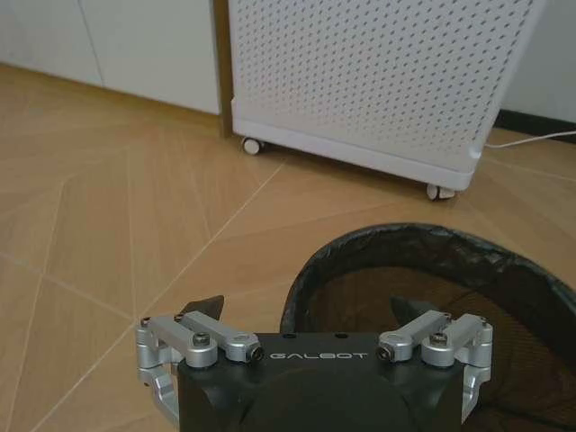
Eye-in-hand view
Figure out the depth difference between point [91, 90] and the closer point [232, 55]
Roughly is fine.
around 39 centimetres
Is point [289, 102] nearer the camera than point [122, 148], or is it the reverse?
point [289, 102]
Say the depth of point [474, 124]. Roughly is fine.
around 64 centimetres
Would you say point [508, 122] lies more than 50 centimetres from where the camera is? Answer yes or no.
yes
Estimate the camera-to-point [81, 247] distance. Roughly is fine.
around 65 centimetres
